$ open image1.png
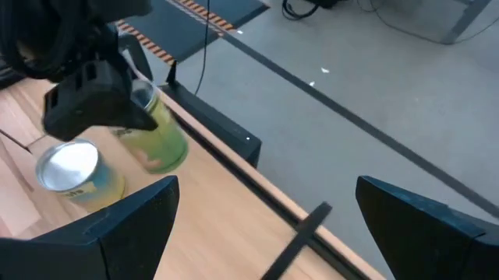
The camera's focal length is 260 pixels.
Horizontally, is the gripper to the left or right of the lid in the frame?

right

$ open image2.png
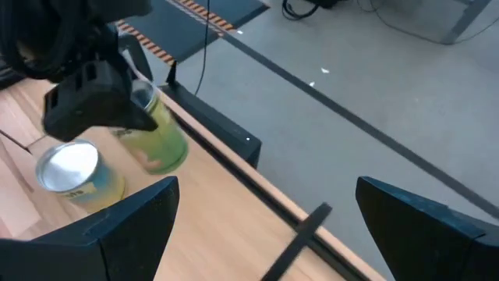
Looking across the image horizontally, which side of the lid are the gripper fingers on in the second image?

right

